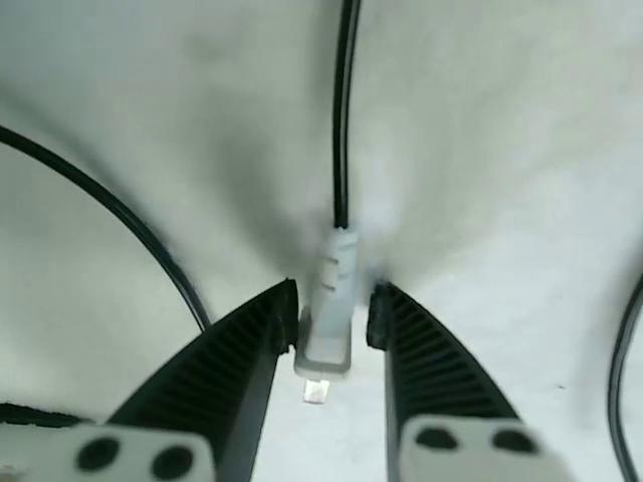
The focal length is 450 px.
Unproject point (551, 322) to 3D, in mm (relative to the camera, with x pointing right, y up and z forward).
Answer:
(57, -21, 120)

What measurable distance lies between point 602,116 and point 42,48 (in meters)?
0.114

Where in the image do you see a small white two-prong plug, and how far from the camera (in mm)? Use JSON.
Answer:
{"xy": [329, 302], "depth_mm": 116}

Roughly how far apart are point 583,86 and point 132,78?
0.296 feet

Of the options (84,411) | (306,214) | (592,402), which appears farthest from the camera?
(84,411)

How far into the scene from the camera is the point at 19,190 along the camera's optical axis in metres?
0.116

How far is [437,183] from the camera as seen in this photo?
0.330 ft

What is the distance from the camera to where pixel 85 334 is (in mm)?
147

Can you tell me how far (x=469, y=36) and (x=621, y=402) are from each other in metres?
0.116

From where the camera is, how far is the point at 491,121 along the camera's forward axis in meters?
0.091

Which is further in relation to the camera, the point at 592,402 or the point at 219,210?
the point at 592,402

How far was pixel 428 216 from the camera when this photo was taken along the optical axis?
0.347 ft

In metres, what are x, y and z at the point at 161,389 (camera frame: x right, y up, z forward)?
(-0.034, -0.029, 0.089)

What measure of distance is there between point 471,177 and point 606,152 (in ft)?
0.086

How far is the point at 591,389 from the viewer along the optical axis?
0.132 m

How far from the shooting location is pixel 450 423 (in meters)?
0.078

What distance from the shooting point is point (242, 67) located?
0.300ft

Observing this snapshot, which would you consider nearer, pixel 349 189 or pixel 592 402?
pixel 349 189
